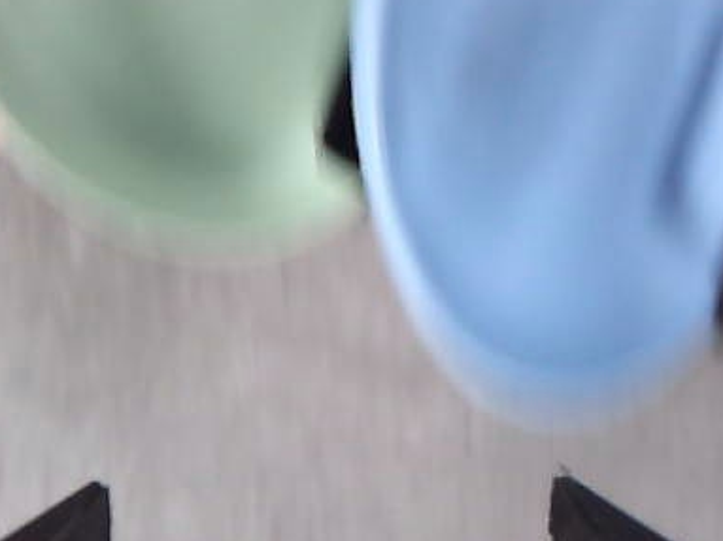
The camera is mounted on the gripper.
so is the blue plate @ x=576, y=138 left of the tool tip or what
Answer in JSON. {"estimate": false}
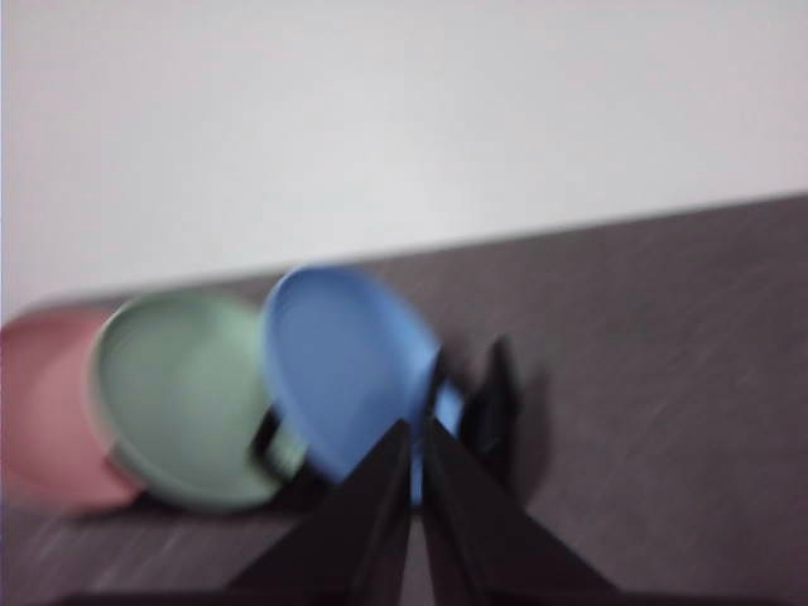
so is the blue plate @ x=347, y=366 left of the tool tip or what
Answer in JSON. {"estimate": true}
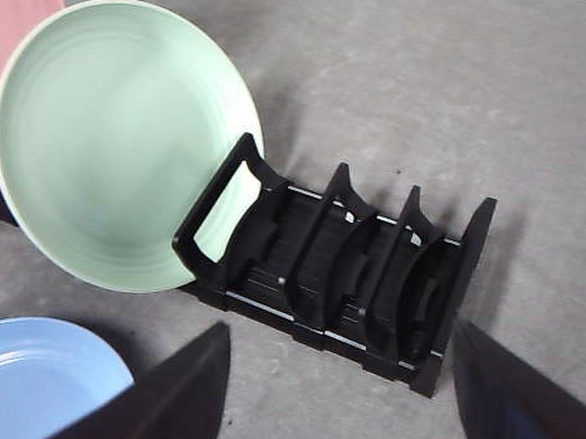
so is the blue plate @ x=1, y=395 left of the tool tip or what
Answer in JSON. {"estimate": true}
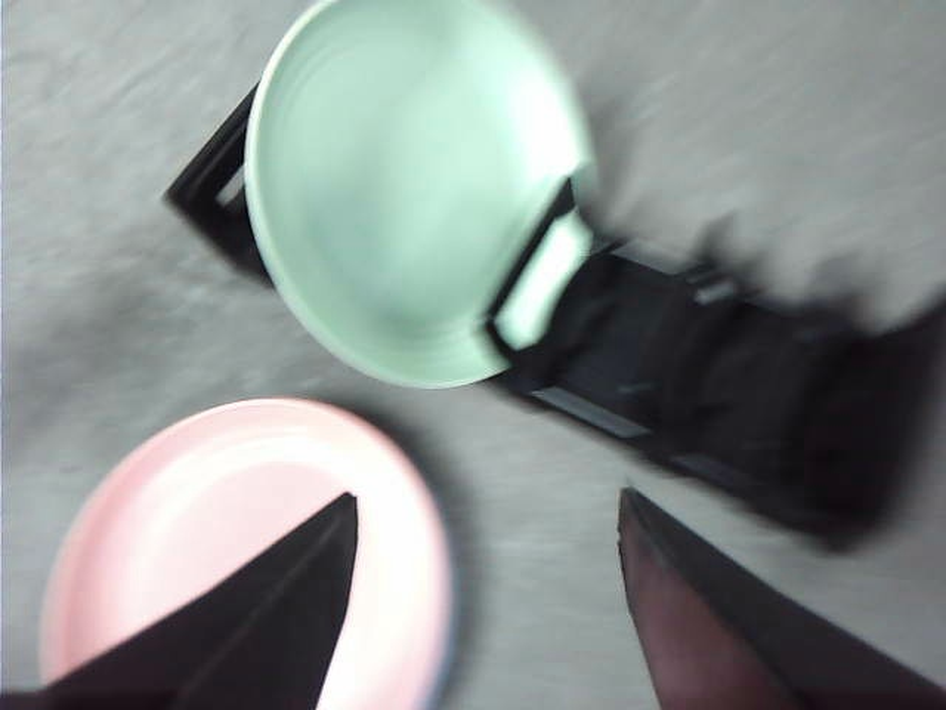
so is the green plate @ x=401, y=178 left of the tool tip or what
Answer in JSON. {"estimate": true}
